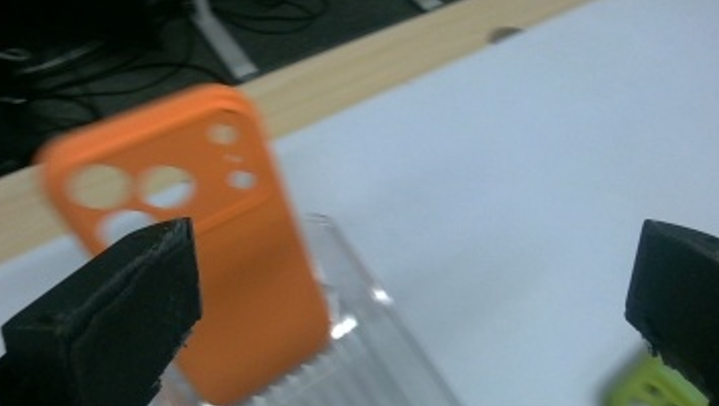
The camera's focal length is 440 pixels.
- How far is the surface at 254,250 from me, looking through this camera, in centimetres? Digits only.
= 19.4
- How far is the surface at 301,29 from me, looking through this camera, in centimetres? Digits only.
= 154.7
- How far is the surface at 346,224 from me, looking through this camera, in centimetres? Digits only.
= 30.1
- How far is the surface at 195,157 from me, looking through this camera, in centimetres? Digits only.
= 16.0
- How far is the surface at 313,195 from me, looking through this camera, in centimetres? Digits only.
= 31.5
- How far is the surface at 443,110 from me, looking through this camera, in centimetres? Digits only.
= 36.2
